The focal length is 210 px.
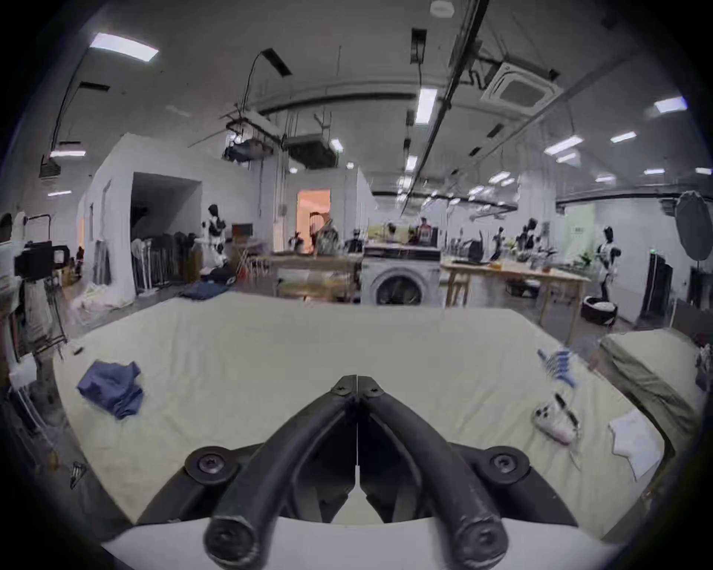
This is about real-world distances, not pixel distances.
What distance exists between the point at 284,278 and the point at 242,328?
157.0cm

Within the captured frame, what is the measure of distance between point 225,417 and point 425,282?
145.9 centimetres

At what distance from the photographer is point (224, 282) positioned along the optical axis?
3451 mm

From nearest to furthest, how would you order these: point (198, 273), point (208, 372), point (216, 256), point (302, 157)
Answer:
point (208, 372)
point (216, 256)
point (198, 273)
point (302, 157)

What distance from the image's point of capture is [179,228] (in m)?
4.130

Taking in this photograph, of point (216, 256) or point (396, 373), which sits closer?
point (396, 373)

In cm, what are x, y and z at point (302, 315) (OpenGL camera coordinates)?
(-24.8, -13.8, -94.3)

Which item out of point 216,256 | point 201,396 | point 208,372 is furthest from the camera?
point 216,256

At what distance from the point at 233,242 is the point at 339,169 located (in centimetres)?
388.7

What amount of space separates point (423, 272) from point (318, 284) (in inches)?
41.56

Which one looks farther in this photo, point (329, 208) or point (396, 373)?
point (329, 208)

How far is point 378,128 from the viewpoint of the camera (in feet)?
21.765

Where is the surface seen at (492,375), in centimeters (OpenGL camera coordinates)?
(39.4, -26.0, -49.2)

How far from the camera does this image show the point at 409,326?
2.781ft

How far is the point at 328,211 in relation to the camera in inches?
249.74

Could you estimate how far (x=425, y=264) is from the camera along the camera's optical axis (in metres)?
1.486

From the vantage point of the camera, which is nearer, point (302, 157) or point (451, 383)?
point (451, 383)

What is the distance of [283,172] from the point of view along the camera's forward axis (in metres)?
5.865

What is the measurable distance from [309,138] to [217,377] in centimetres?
569.3

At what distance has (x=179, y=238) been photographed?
143.86 inches

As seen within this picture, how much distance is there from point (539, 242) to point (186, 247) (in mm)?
7217

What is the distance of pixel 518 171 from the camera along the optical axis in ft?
15.672

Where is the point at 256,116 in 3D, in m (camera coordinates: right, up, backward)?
(-2.010, 3.390, -3.033)
